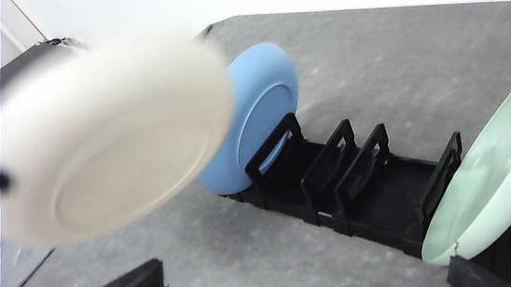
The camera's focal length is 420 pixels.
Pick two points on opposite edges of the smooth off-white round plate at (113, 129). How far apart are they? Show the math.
Real size ≈ 18.0 cm
Edge pixels: (7, 172), (232, 97)
Size in the image = √((232 − 7)² + (172 − 97)²) = 237 px
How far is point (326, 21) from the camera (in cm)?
90.2
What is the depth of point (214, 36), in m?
1.072
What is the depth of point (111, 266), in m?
0.612
